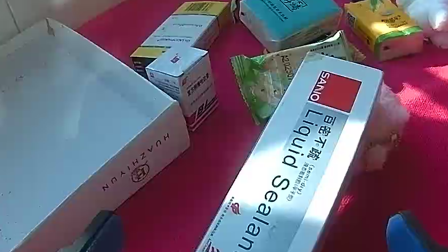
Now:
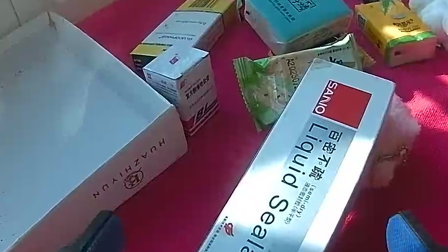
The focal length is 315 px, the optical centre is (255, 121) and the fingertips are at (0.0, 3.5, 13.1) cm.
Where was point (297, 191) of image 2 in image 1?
[297, 171]
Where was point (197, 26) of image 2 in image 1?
[193, 29]
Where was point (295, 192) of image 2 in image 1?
[295, 172]
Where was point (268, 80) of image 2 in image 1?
[264, 76]
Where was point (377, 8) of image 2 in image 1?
[365, 6]
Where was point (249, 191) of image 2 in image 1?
[252, 173]
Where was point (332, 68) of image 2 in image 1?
[324, 60]
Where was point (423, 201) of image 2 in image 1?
[416, 186]
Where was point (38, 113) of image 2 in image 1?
[41, 116]
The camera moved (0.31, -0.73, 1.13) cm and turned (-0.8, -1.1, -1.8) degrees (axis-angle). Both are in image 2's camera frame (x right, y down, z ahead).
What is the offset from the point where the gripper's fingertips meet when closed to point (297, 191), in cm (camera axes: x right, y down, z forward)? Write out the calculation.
Match in image 1: (297, 171)
Lens distortion: small
Corrected for the turn = (297, 171) rotated by (0.8, 1.1, 1.8) degrees = (302, 168)
Shift in y = 168 - 191 = -23 px
Pixels from centre = 168 - 121 = 47 px
Depth = (focal length * move down - pixels from centre * move ahead) / shift = (315 * (-0.73) - 47 * 1.13) / (-23) = (-229.95 - 53.11) / (-23) = -283.06 / (-23) = 12.3 cm
Right of the camera = (x - centre x) * depth / focal length = (297 - 255) * 12.3 / 315 = 1.6 cm
Down from the camera = (y - centre y) * depth / focal length = (191 - 121) * 12.3 / 315 = 2.7 cm
Offset = (right, down, depth) - fingertips = (1.6, 2.7, 12.3) - (0.0, 3.5, 13.1) = (1.6, -0.8, -0.8) cm
Between the fingers? yes
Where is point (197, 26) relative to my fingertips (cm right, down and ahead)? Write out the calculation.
Match in image 1: (193, 29)
Lens distortion: small
Corrected for the turn = (193, 29) rotated by (0.8, 1.1, 1.8) degrees = (202, 23)
Shift in x = 202 - 197 = 5 px, too small to triangulate
Depth by eye ≈ 27.9 cm
Right of the camera ≈ -5.4 cm
Down from the camera ≈ -8.7 cm
Offset = (right, down, depth) - fingertips = (-5.4, -8.7, 27.9) - (0.0, 3.5, 13.1) = (-5.4, -12.2, 14.8) cm
Between the fingers? no
